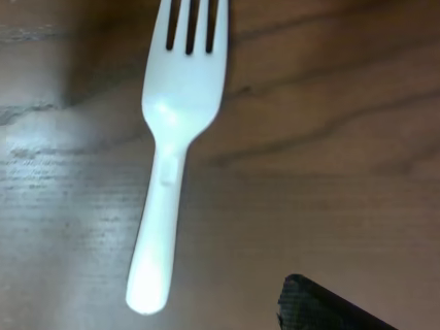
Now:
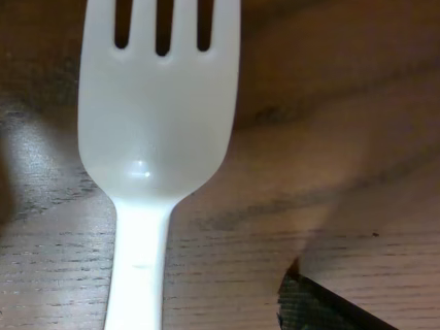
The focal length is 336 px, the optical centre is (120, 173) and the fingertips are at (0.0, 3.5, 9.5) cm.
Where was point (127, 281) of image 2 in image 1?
[157, 194]
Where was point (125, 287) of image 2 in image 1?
[155, 199]
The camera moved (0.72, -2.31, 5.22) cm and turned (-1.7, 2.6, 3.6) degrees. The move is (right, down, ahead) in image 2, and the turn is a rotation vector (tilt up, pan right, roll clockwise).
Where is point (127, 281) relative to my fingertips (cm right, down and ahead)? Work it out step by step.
Same point in image 1: (157, 194)
Lens distortion: small
With the camera's turn undone = (157, 194) rotated by (1.7, -2.6, -3.6) degrees = (143, 182)
Parallax in y = 182 - 281 = -99 px
Pixels from centre = 182 - 173 = 9 px
Depth = (focal length * move down - pixels from centre * move ahead) / parallax = (336 * (-2.31) - 9 * 5.22) / (-99) = (-776.16 - 46.98) / (-99) = -823.14 / (-99) = 8.3 cm
Right of the camera = (x - centre x) * depth / focal length = (127 - 120) * 8.3 / 336 = 0.2 cm
Down from the camera = (y - centre y) * depth / focal length = (281 - 173) * 8.3 / 336 = 2.7 cm
From the fingertips = (right, down, depth) - fingertips = (0.2, 2.7, 8.3) - (0.0, 3.5, 9.5) = (0.2, -0.8, -1.2) cm
Between the fingers? maybe
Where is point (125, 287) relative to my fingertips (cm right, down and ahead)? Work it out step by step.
Same point in image 1: (155, 199)
Lens distortion: small
With the camera's turn undone = (155, 199) rotated by (1.7, -2.6, -3.6) degrees = (141, 187)
Parallax in y = 187 - 287 = -100 px
Pixels from centre = 187 - 173 = 14 px
Depth = (focal length * move down - pixels from centre * move ahead) / parallax = (336 * (-2.31) - 14 * 5.22) / (-100) = (-776.16 - 73.08) / (-100) = -849.24 / (-100) = 8.5 cm
Right of the camera = (x - centre x) * depth / focal length = (125 - 120) * 8.5 / 336 = 0.1 cm
Down from the camera = (y - centre y) * depth / focal length = (287 - 173) * 8.5 / 336 = 2.9 cm
From the fingertips = (right, down, depth) - fingertips = (0.1, 2.9, 8.5) - (0.0, 3.5, 9.5) = (0.1, -0.6, -1.0) cm
Between the fingers? yes
